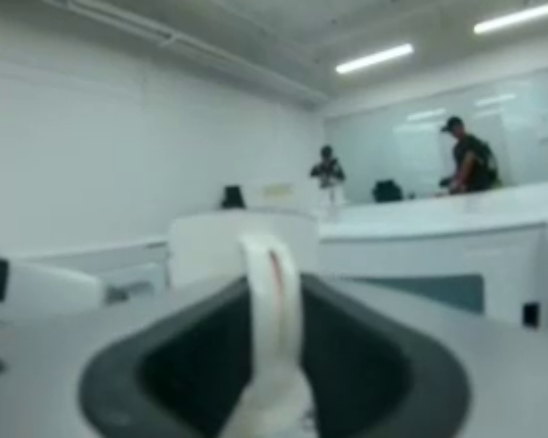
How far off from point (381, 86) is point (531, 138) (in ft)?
9.02

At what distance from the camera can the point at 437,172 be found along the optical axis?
4558 mm

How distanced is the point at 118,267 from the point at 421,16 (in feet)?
17.73

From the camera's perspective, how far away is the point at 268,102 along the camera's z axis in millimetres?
4680

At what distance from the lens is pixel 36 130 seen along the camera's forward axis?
2.25 m

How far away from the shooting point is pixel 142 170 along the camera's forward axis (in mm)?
3077

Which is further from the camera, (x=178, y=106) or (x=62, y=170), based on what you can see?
(x=178, y=106)

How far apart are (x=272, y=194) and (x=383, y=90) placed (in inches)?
221.30

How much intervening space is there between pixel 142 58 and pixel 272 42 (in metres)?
2.21

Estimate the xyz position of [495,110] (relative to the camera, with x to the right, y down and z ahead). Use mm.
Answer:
(3545, -1523, 3896)

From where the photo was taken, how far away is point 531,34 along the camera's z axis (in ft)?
10.86

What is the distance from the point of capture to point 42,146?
230.3cm

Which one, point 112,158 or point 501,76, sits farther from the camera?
point 501,76

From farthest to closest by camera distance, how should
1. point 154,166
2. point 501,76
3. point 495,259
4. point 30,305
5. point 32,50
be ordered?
point 501,76, point 154,166, point 32,50, point 495,259, point 30,305

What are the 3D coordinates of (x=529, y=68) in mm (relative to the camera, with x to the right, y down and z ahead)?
(4095, -2099, 3455)

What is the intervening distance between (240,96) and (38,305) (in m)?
4.51

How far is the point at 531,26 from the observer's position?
327.9 centimetres

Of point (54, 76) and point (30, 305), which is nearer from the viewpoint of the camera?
point (30, 305)

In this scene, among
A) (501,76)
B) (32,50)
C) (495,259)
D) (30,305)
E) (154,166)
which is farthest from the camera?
(501,76)

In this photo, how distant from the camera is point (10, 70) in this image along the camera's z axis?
1.99 meters

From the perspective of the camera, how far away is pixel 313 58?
4.85 metres

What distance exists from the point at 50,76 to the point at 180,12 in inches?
67.89

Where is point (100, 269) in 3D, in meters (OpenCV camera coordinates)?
(-0.157, 0.053, 0.263)
